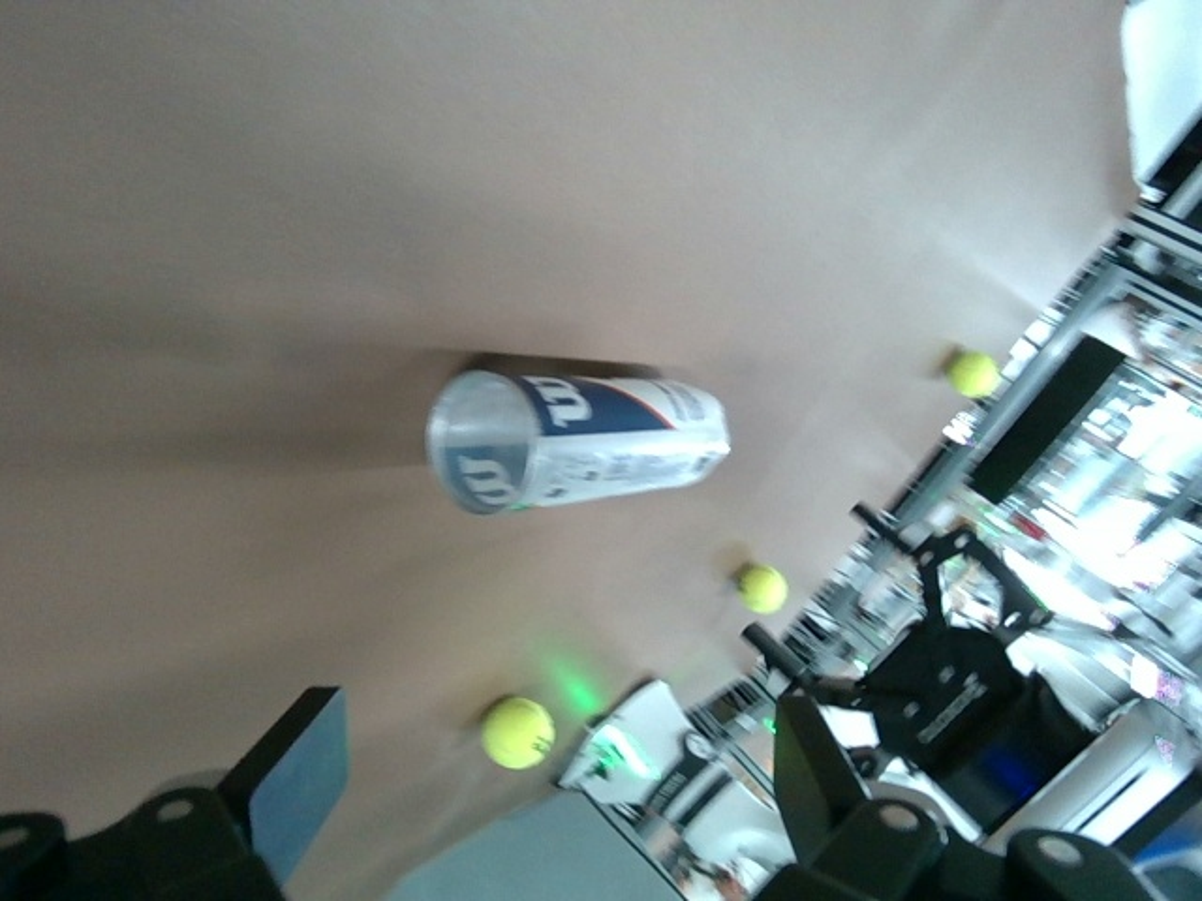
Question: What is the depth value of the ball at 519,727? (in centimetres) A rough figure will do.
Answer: It's about 70 centimetres away.

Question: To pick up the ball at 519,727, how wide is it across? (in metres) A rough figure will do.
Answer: Probably around 0.07 metres.

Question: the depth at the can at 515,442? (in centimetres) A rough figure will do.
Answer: I'd estimate 36 centimetres.

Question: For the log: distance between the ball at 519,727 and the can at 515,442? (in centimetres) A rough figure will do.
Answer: Straight line: 44 centimetres.

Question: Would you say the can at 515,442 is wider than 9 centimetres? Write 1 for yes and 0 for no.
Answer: 0

